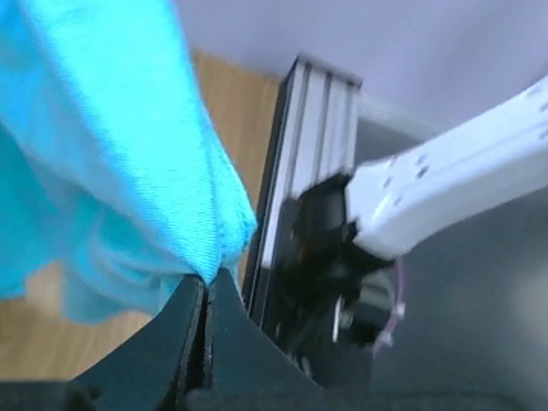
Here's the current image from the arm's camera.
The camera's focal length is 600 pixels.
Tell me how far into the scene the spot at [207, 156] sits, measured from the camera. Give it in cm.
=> 15.0
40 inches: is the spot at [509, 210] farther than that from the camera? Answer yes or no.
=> No
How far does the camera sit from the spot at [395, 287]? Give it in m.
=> 0.658
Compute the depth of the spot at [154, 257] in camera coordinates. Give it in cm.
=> 14.7
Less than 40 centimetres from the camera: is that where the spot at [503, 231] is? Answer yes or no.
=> No
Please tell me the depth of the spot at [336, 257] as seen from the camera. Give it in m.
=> 0.487
